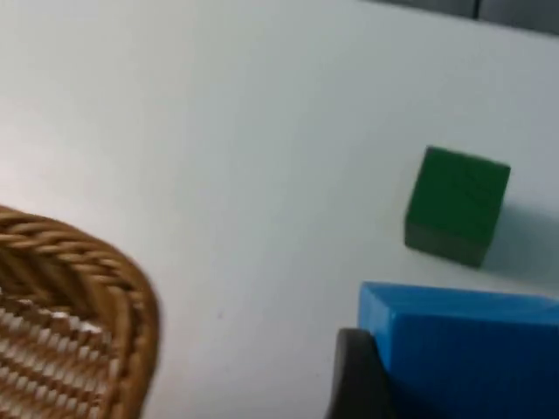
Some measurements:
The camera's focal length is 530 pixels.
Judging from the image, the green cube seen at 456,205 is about 6.9 cm long.
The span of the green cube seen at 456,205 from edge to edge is 4.9 cm.
